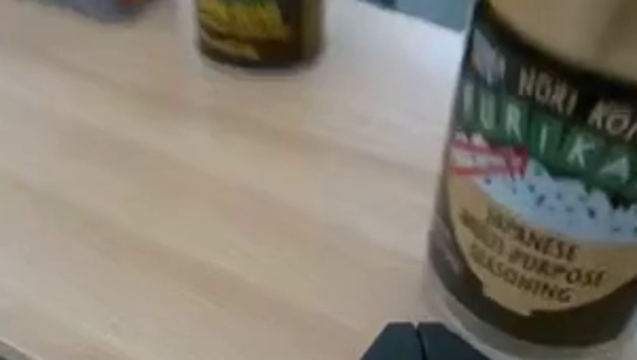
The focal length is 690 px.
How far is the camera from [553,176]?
13.2 centimetres

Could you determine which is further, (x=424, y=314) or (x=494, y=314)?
(x=424, y=314)

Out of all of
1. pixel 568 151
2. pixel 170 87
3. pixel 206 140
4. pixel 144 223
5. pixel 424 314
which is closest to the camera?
pixel 568 151

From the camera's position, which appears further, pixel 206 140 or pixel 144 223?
pixel 206 140

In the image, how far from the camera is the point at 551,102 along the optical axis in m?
0.124

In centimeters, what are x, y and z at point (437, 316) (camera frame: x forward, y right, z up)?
(18.2, 3.2, -3.7)

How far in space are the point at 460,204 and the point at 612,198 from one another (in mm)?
35

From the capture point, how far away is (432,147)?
0.233 meters

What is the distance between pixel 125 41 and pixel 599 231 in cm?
20.1

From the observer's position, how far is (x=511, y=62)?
4.97 inches

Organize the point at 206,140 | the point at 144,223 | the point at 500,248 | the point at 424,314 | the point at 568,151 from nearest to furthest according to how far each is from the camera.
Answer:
the point at 568,151 < the point at 500,248 < the point at 424,314 < the point at 144,223 < the point at 206,140

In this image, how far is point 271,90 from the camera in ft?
0.837

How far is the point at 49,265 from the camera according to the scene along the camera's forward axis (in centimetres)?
19.4

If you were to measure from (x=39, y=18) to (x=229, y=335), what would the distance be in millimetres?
175

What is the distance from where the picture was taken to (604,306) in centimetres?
15.1

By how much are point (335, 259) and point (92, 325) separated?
0.067 metres

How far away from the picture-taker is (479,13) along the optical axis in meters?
0.133

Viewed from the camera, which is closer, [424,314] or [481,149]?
[481,149]

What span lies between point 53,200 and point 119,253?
0.102ft

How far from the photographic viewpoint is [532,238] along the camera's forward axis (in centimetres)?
14.4

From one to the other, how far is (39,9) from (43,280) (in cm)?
14.5

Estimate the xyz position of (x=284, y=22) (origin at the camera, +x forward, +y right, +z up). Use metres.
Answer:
(0.244, -0.011, 0.054)

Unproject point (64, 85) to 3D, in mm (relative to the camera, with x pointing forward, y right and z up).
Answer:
(255, -90, 33)
